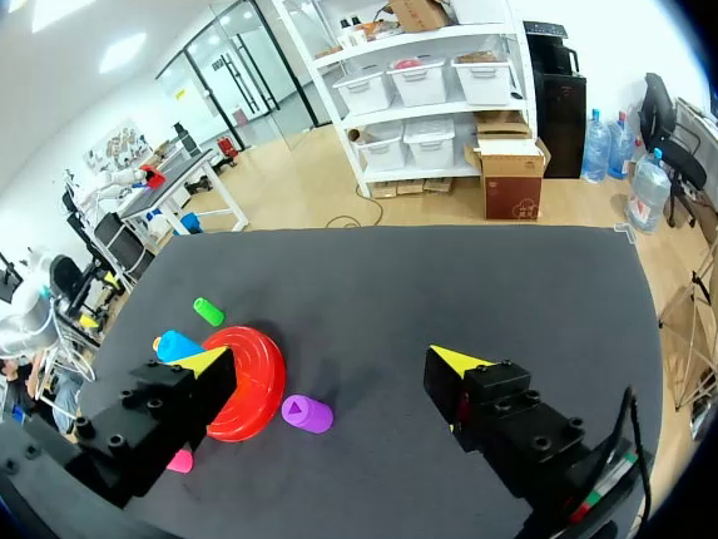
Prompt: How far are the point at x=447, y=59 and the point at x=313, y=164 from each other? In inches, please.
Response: 66.5 inches

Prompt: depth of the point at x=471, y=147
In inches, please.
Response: 48.9 inches

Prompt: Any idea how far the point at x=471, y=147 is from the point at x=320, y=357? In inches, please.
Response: 54.4 inches

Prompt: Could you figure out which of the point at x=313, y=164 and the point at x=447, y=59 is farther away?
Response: the point at x=313, y=164

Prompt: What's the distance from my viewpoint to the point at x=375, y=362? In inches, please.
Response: 11.3 inches

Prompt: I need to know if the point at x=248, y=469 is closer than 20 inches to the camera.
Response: yes

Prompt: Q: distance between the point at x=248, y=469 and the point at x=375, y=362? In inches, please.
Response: 8.1 inches

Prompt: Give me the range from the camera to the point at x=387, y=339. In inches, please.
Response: 11.9 inches

